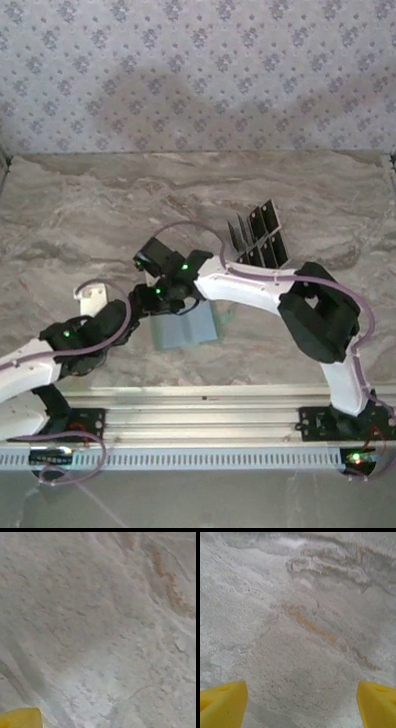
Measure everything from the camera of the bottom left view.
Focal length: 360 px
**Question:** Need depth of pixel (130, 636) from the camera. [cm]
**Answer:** 16 centimetres.

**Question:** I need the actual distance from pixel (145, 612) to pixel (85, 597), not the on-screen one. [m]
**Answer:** 0.03 metres.

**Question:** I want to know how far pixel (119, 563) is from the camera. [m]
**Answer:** 0.15 metres.

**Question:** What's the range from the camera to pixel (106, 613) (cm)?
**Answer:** 16 centimetres.

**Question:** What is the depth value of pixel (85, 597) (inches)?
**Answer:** 7 inches.

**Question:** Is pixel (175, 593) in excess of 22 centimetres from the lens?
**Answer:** No.

